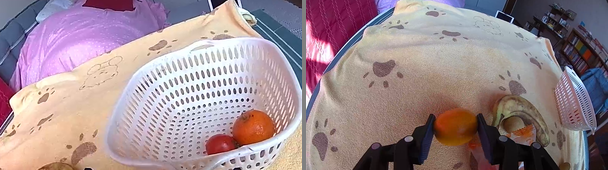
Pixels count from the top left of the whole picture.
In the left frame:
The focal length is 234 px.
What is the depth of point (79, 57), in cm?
109.9
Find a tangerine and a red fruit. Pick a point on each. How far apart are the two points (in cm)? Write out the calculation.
Tangerine: at (254, 127), depth ≈ 19.3 cm
Red fruit: at (220, 144), depth ≈ 20.7 cm
Gap across the image ≈ 3.2 cm
Depth gap = 20.7 - 19.3 = 1.4 cm
Distance = √(gap across the image² + depth gap²) = √(3.2² + 1.4²) = 3.5 cm
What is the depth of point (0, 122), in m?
1.006
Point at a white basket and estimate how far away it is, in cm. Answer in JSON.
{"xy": [182, 92], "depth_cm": 29.6}
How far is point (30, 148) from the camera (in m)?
0.381
